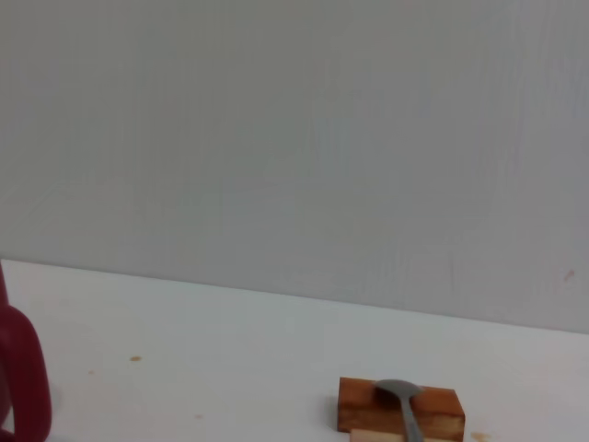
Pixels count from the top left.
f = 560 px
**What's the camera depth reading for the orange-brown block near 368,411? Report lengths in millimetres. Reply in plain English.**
The distance from the camera to the orange-brown block near 368,411 comes out to 270 mm.

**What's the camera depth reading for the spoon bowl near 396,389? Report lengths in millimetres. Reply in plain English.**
The distance from the camera to the spoon bowl near 396,389 comes out to 279 mm.

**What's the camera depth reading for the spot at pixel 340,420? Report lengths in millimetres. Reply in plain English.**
The distance from the camera to the spot at pixel 340,420 comes out to 274 mm.

